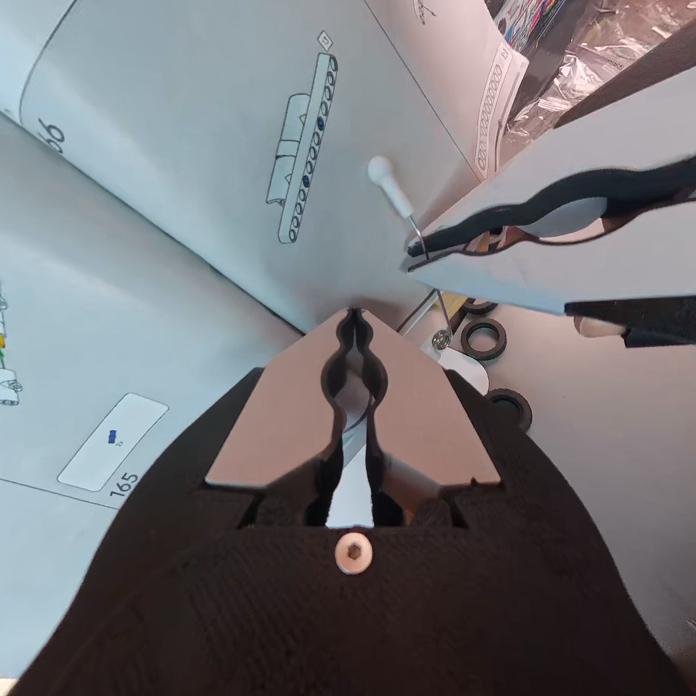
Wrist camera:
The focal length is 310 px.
Depth estimate for the spot at pixel (158, 332), please.
Answer:
4.8 in
What's the camera's distance to the spot at pixel (639, 437)?
Answer:
9.3 in
Compare the depth of the spot at pixel (472, 464) and the spot at pixel (22, 287). Which is farther?
Answer:
the spot at pixel (22, 287)
please estimate depth for the spot at pixel (283, 292)
Answer:
5.3 in
Give me the depth of the spot at pixel (138, 441).
Answer:
5.1 in
Compute the depth of the spot at pixel (303, 147) in camera coordinates.
Answer:
4.6 in
How far apart are the spot at pixel (158, 332) and the spot at pixel (472, 464) in real space, point to point?
Answer:
4.7 in
